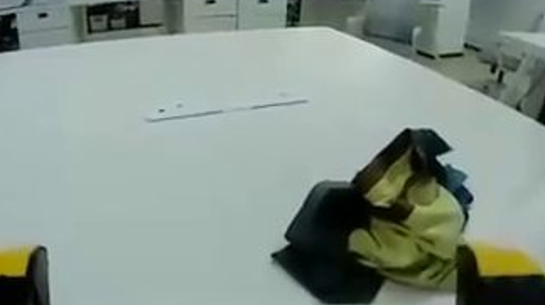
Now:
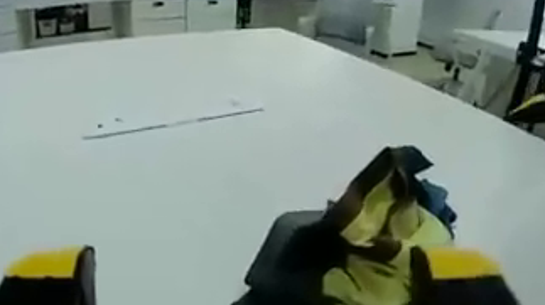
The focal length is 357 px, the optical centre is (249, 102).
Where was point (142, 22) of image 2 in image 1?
[194, 19]
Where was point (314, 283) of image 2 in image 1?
[341, 241]
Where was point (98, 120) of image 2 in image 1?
[158, 106]
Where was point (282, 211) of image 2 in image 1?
[319, 180]
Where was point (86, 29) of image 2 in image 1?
[138, 25]
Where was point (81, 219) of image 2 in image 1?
[146, 187]
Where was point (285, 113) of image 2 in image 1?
[329, 105]
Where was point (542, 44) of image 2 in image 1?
out of view
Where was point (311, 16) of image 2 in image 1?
[359, 15]
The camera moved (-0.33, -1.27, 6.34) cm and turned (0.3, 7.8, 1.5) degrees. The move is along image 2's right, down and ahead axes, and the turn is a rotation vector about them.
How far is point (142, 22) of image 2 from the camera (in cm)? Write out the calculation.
In image 1: (194, 19)
Lens distortion: small
Without the rotation = (194, 19) rotated by (-0.3, -7.8, -1.5) degrees = (141, 21)
Disparity in x = 141 − 142 = -1 px, too small to triangulate
Depth by eye ≈ 228.8 cm
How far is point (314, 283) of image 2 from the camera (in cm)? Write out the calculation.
In image 1: (341, 241)
Lens distortion: too large to triangulate
Depth by eye ≈ 24.0 cm
